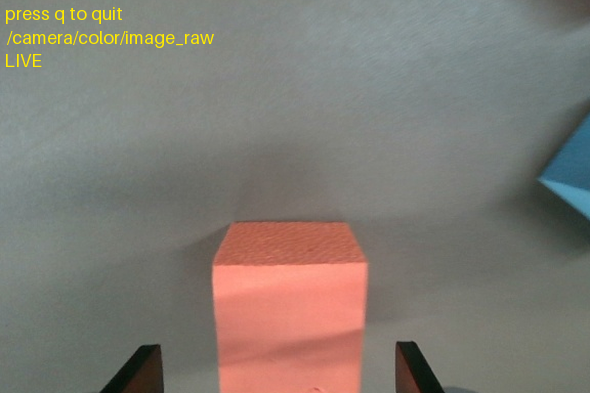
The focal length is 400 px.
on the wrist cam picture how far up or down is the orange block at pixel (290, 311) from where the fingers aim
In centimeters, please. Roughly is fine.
up 2
